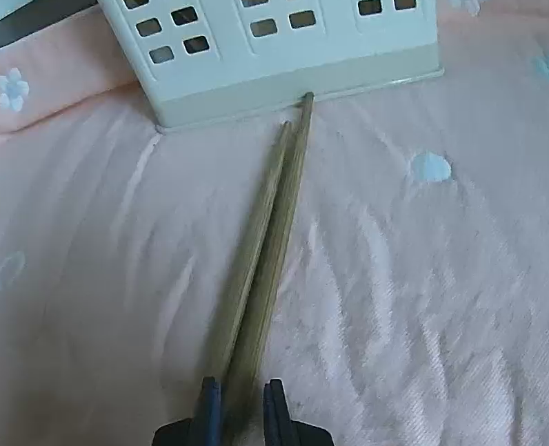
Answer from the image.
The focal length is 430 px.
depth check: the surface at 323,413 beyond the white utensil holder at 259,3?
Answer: No
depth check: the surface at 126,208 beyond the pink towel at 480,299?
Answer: Yes
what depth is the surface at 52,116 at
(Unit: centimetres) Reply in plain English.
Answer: In camera coordinates, the surface at 52,116 has a depth of 35.8 centimetres.
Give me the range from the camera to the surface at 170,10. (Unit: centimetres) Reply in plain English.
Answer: The depth of the surface at 170,10 is 21.1 centimetres.
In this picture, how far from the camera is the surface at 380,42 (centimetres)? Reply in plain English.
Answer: Along the camera's viewing axis, the surface at 380,42 is 23.0 centimetres out.
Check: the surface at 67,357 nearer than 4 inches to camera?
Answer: No
